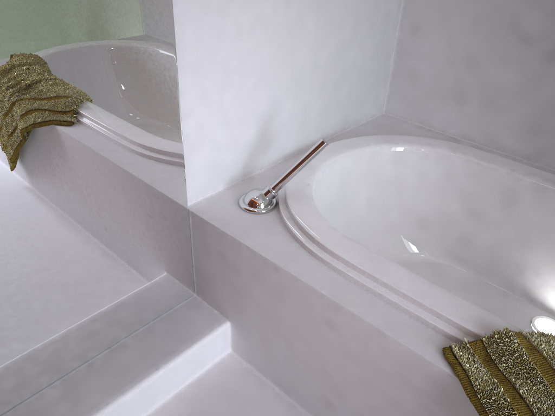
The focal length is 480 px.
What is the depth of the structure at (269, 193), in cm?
136.9
